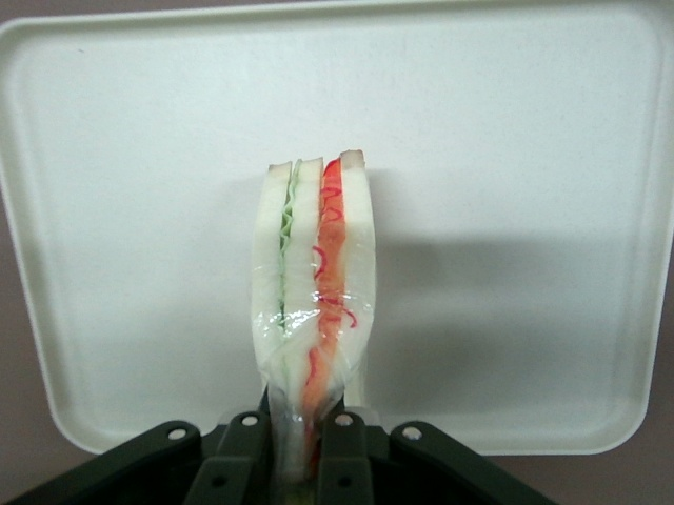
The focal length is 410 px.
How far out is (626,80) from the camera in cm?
21.8

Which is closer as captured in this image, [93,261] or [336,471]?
[336,471]

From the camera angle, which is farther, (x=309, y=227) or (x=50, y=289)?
(x=50, y=289)

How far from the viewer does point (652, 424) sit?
10.26 inches

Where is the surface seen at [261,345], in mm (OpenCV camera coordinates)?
(-27, 30, 138)

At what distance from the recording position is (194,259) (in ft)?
0.824

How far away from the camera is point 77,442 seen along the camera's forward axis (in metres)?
0.277

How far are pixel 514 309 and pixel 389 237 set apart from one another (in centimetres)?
8.9

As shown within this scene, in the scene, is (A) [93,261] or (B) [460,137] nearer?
(B) [460,137]

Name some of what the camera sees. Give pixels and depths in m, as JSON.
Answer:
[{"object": "wrapped sandwich", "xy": [315, 316], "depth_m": 0.140}]

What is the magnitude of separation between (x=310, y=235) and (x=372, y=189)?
0.303 ft

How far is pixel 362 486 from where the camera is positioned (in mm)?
85

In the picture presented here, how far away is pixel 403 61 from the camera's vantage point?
0.723ft

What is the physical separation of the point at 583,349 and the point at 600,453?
76 millimetres

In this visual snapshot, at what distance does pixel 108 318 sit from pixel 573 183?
0.295m

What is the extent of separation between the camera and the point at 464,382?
0.260 m

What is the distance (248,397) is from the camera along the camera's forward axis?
0.270 m

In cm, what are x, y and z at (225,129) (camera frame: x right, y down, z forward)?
(-6.5, -7.3, 23.3)
